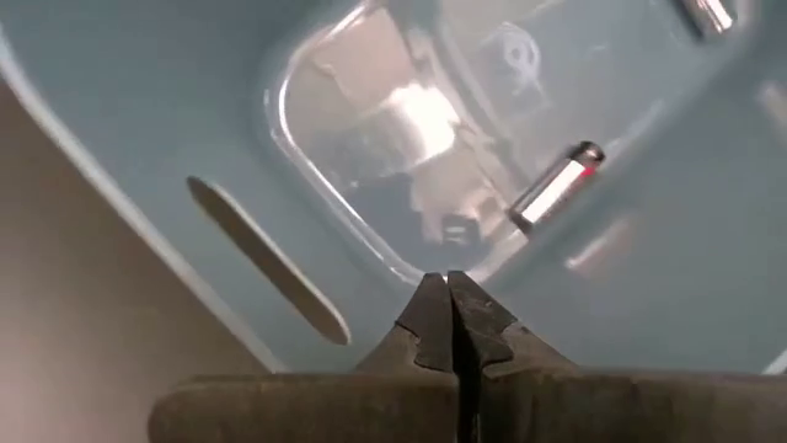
please estimate depth for the silvery Energizer battery at pixel 574,166
Answer in cm. Number only.
20.8

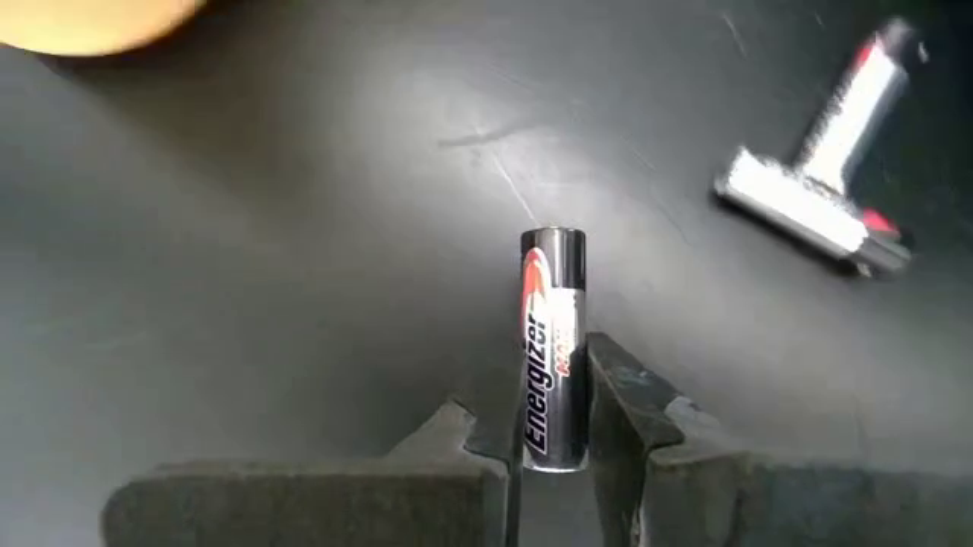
please estimate depth for the silvery Energizer battery at pixel 552,245
Answer in cm. Number only.
9.5

